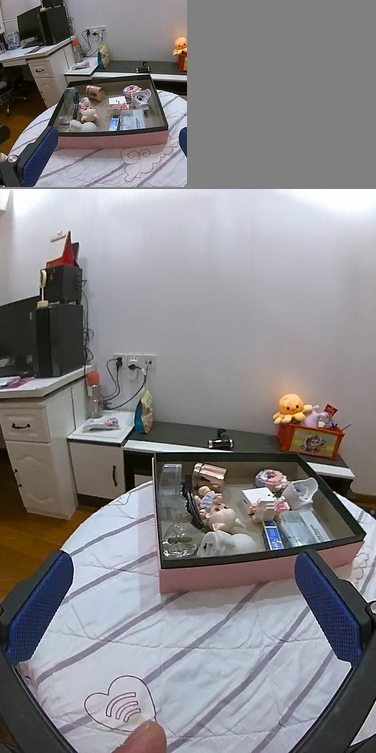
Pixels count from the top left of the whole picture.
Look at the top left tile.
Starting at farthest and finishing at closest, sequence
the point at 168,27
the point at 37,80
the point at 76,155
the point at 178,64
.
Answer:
the point at 37,80, the point at 178,64, the point at 168,27, the point at 76,155

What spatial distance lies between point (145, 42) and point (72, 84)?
3.579ft

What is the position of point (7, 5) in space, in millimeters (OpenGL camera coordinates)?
(-1483, 1363, -1714)

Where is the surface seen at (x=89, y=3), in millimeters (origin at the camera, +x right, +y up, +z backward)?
(-80, 922, -1293)

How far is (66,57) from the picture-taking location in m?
1.447

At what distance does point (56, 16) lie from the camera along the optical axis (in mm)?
1270

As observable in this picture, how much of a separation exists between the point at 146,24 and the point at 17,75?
1.776 meters

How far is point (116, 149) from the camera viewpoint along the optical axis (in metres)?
0.312

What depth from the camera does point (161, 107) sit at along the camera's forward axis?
1.045 ft

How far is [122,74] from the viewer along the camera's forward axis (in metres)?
1.252

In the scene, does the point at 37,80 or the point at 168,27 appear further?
the point at 37,80

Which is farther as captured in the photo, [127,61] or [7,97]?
[7,97]

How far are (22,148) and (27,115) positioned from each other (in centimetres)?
150.1

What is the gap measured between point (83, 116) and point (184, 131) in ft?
1.005

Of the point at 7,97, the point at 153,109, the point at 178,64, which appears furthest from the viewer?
the point at 7,97

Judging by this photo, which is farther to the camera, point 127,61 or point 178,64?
point 127,61

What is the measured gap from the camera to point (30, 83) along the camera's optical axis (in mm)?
2446

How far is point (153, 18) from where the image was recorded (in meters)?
1.136

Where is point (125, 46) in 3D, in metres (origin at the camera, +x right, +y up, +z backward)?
(0.322, 0.486, -1.409)

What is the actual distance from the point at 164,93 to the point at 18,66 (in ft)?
7.431

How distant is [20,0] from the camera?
5.175 feet

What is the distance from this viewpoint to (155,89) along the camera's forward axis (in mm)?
373

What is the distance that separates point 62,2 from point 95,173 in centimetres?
156.2
